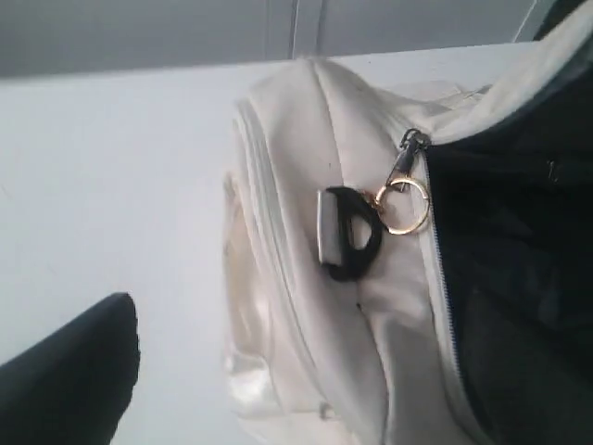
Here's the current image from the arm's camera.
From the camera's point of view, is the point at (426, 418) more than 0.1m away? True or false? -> True
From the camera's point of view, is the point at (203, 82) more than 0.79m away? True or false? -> False
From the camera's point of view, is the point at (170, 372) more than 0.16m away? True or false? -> True
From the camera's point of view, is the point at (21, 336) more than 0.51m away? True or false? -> False
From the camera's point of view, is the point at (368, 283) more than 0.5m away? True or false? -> False
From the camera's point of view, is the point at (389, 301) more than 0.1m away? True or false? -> True
